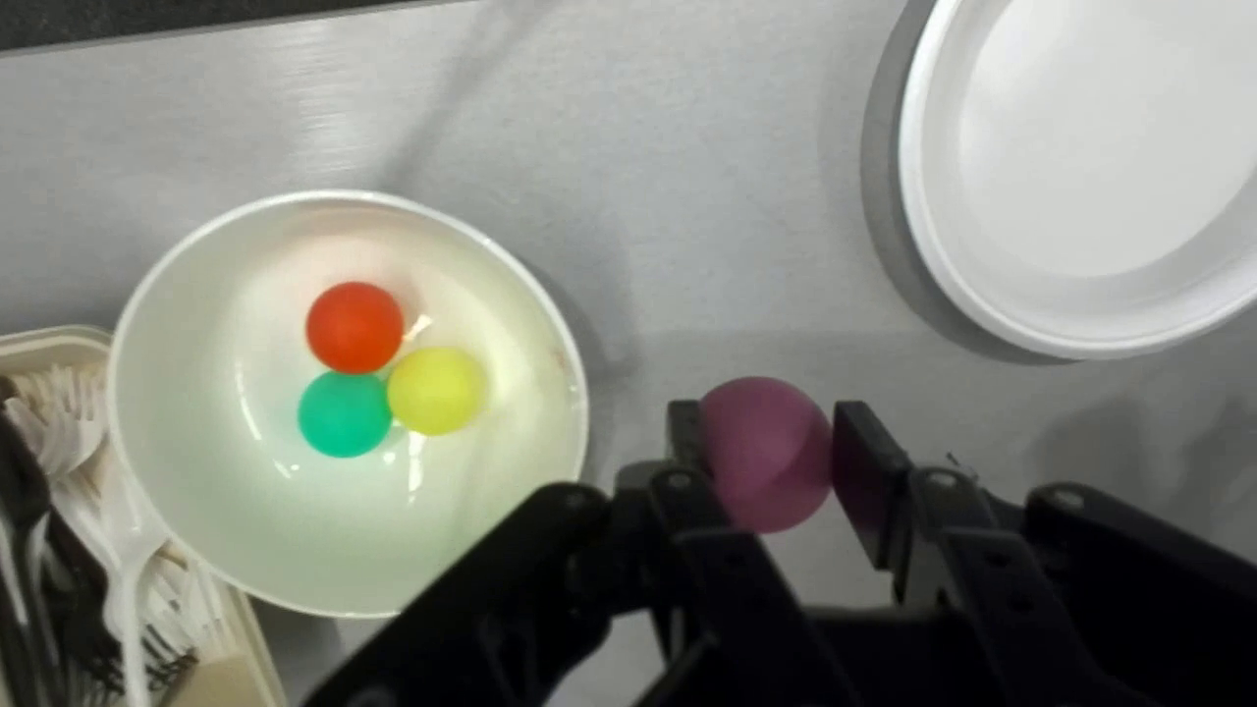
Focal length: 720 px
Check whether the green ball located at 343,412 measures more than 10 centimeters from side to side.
no
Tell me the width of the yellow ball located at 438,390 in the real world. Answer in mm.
43
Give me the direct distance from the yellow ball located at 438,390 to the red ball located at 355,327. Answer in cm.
4.4
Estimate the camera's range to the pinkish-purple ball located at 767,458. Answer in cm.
17.7
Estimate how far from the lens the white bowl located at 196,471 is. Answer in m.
0.305
